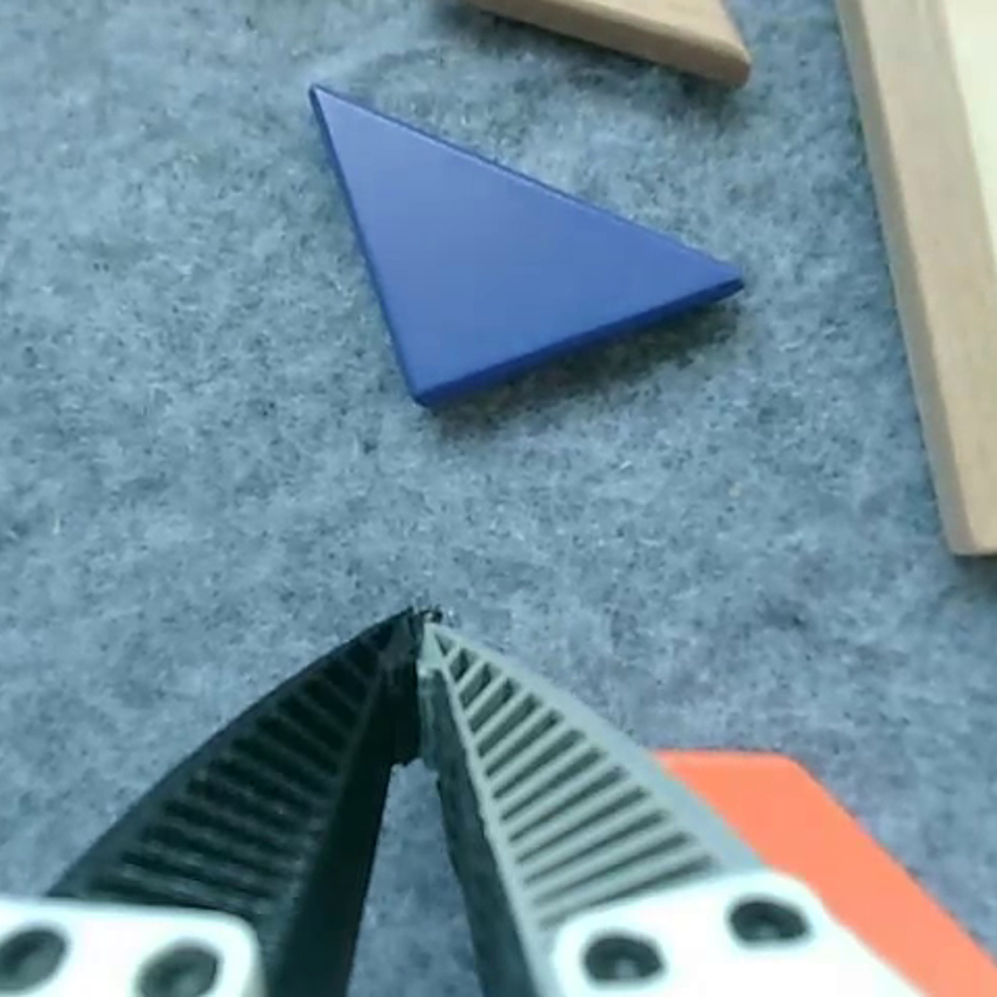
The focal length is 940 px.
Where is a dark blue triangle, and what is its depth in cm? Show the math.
Position in the image: (495, 258)
Edges: (431, 406), (530, 177)
Apparent span = √((530 − 431)² + (406 − 177)²) = 249 px
Physical span ≈ 3.3 cm
Depth = focal length × physical span ÷ apparent span = 940 × 3.3 ÷ 249 = 12.5 cm
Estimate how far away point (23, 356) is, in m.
0.142
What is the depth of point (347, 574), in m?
0.134
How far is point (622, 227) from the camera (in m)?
0.123
